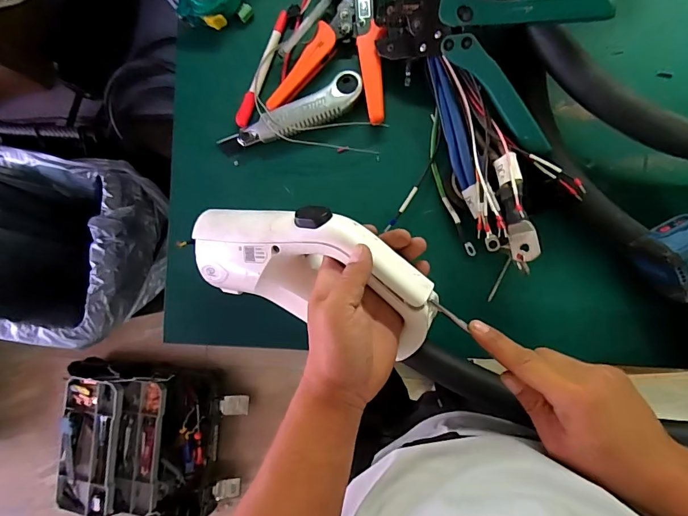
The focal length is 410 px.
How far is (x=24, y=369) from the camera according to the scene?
1437mm

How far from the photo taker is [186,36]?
1.590 ft

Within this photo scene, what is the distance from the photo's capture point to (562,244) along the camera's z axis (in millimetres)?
405

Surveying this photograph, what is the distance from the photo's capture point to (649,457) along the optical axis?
26.4cm

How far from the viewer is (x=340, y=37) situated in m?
0.455

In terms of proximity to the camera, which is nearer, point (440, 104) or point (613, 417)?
point (613, 417)

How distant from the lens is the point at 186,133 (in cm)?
48.2

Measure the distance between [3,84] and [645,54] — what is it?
162.2 cm

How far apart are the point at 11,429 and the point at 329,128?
5.407 feet

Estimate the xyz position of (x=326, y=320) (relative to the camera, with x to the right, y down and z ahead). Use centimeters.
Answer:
(-1.2, 4.4, 28.9)

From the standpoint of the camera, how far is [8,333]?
86.6cm

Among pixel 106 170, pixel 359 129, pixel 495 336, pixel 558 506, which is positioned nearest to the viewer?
pixel 558 506

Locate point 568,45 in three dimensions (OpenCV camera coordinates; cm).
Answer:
(20.2, -19.1, 37.2)

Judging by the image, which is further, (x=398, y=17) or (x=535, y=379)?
(x=398, y=17)

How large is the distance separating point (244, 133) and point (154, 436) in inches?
42.53

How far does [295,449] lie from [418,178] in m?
0.288

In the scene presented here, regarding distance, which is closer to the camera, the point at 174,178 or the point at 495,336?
the point at 495,336

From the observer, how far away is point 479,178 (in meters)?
0.397

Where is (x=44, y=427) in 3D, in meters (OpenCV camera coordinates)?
(-1.067, 0.602, 1.474)

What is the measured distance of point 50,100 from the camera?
135.0cm

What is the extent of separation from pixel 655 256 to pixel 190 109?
19.25 inches

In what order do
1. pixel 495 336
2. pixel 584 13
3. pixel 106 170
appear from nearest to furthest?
pixel 495 336 → pixel 584 13 → pixel 106 170

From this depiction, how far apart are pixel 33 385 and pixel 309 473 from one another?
161.7 cm
